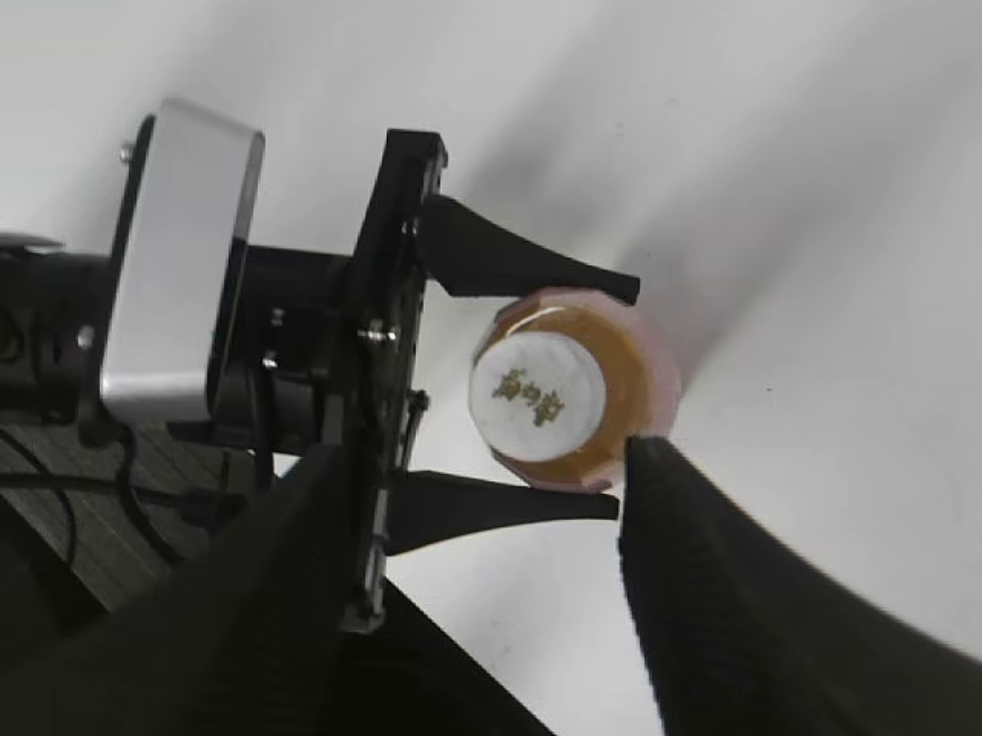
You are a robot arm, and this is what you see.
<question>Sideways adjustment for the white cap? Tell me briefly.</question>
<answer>Should be 12 mm right.</answer>
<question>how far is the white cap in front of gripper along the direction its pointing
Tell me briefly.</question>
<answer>49 mm forward.</answer>
